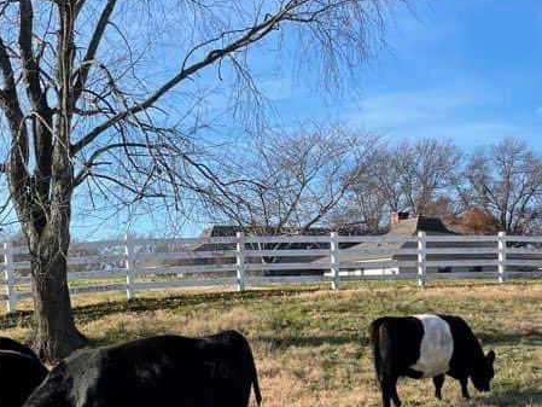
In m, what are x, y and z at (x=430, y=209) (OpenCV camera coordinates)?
(9.73, 0.37, 50.20)

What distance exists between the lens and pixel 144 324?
45.1 feet

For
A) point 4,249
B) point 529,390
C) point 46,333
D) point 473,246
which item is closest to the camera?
point 529,390

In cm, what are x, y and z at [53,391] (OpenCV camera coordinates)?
(-151, 132, 597)

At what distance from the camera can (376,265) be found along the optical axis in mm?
19224

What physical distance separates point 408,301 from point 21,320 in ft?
22.9

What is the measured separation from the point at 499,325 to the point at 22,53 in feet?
28.3

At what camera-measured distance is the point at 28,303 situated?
1638 centimetres

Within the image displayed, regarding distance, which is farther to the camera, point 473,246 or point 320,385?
point 473,246

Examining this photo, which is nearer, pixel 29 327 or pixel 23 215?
pixel 23 215

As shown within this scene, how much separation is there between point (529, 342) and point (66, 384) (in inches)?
353

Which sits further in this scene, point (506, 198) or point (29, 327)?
point (506, 198)

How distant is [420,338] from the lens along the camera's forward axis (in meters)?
9.29

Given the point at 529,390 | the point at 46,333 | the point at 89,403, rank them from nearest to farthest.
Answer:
the point at 89,403 → the point at 529,390 → the point at 46,333

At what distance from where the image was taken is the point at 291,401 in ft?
31.5

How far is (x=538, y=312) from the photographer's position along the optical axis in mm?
15087

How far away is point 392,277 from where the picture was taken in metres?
18.9

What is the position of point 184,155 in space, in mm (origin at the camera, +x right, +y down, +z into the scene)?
(-1006, -561, 10028)

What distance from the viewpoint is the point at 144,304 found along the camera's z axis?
1565 centimetres

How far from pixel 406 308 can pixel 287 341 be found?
3.30m

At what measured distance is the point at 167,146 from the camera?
10.00 m

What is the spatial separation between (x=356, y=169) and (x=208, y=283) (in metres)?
17.4

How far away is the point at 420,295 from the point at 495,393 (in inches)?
261
